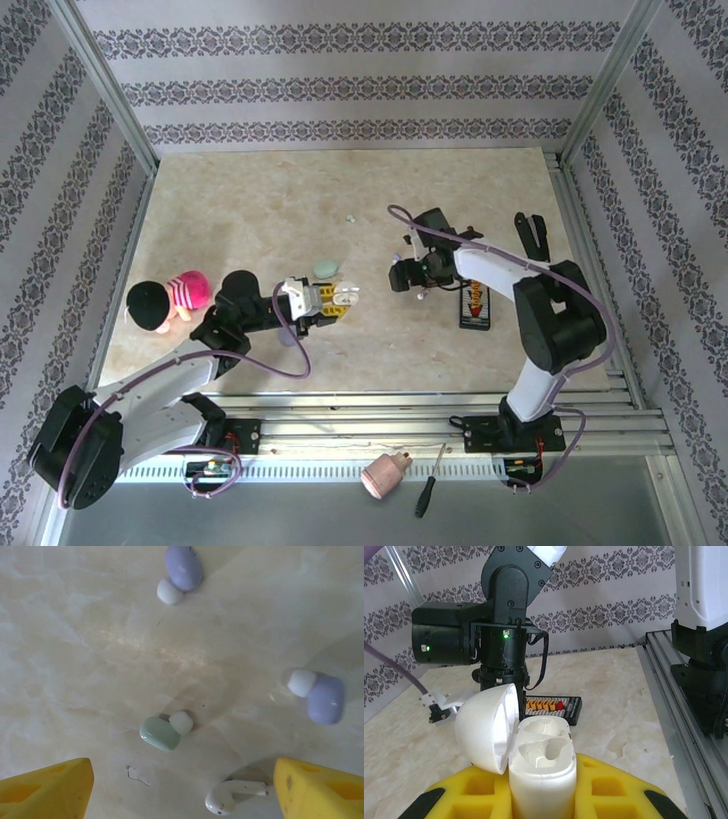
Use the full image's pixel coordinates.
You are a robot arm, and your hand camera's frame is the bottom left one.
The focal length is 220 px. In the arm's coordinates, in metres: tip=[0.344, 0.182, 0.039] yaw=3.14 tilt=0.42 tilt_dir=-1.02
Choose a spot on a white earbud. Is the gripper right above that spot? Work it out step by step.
White earbud: pixel (227, 799)
Where the gripper would land: (195, 744)
Offset right in the image ≈ 0.018 m
Offset up in the image ≈ -0.028 m
Image right, in the arm's axes = (cos(yaw), sin(yaw)) = (cos(3.14), sin(3.14)) = (-1.000, 0.002)
Image up, in the arm's axes = (-sin(yaw), cos(yaw)) = (-0.002, -1.000)
Move = offset right * image right + offset up * image up = 0.018 * (-1.000, 0.002) + (-0.028) * (-0.002, -1.000) = (-0.018, 0.028) m
Goal = tip + move = (0.344, 0.182) + (-0.018, 0.028) = (0.326, 0.210) m
Length of the move = sqrt((-0.018)^2 + 0.028^2) = 0.033 m
Lined up (within 0.02 m)? 0.033 >= 0.02, so no
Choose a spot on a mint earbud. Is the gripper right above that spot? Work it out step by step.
Mint earbud: pixel (161, 734)
Where the gripper would land: (195, 744)
Offset right in the image ≈ -0.014 m
Offset up in the image ≈ 0.010 m
Image right, in the arm's axes = (cos(yaw), sin(yaw)) = (cos(3.14), sin(3.14)) = (-1.000, 0.002)
Image up, in the arm's axes = (-sin(yaw), cos(yaw)) = (-0.002, -1.000)
Move = offset right * image right + offset up * image up = -0.014 * (-1.000, 0.002) + 0.010 * (-0.002, -1.000) = (0.014, -0.010) m
Goal = tip + move = (0.344, 0.182) + (0.014, -0.010) = (0.358, 0.172) m
Length of the move = sqrt(0.014^2 + (-0.010)^2) = 0.017 m
Lined up (within 0.02 m)? 0.017 < 0.02, so yes
